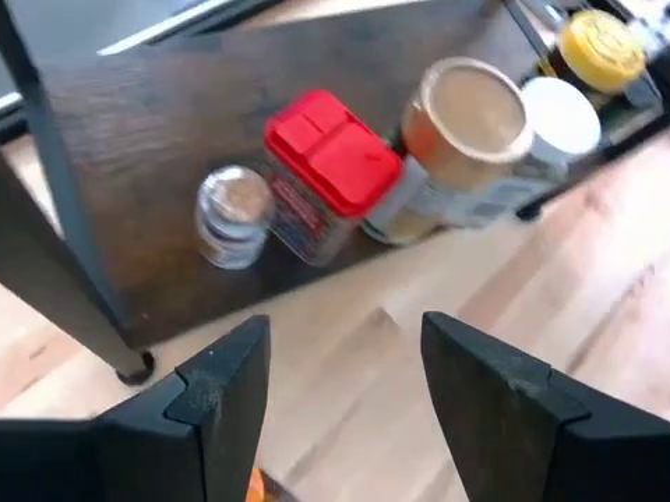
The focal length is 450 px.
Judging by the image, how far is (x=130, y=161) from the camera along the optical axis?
0.272m

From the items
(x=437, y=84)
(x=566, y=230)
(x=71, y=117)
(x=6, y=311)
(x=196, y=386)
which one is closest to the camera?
(x=196, y=386)

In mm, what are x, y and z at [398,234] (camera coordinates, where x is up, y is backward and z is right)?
(10, -288, 39)

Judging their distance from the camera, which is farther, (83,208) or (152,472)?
(83,208)

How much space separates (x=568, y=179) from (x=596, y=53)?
14.0 cm

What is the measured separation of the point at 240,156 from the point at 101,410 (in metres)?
0.213

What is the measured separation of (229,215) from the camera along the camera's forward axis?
21.9cm

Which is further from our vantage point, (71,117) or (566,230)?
(566,230)

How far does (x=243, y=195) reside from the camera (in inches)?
8.77

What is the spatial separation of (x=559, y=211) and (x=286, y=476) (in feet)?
1.299

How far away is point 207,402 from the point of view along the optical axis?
0.063 metres

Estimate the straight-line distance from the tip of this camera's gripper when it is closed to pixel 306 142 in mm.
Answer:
133

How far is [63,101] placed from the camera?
10.70 inches

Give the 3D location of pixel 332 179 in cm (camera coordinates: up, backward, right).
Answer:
(3.4, -21.6, -0.1)

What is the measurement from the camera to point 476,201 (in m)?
0.281

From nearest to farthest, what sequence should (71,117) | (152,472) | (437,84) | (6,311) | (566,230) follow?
(152,472), (437,84), (71,117), (6,311), (566,230)

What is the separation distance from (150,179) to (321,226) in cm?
11.7

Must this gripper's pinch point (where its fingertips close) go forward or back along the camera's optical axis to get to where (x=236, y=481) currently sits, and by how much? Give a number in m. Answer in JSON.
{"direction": "back", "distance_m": 0.035}

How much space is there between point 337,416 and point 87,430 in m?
0.356

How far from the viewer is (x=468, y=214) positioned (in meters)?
0.298

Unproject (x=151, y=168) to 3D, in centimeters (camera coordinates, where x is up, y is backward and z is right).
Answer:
(5.2, -27.5, -11.5)

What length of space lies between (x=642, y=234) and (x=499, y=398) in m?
0.570

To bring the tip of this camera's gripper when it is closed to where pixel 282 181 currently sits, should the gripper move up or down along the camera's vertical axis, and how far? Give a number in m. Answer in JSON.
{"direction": "up", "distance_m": 0.056}

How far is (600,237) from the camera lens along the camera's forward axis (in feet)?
1.704

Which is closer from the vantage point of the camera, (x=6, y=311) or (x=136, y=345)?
(x=136, y=345)

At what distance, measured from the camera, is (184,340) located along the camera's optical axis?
354mm

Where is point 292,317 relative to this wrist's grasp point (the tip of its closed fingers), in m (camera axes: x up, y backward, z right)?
(-0.037, -0.277, -0.039)
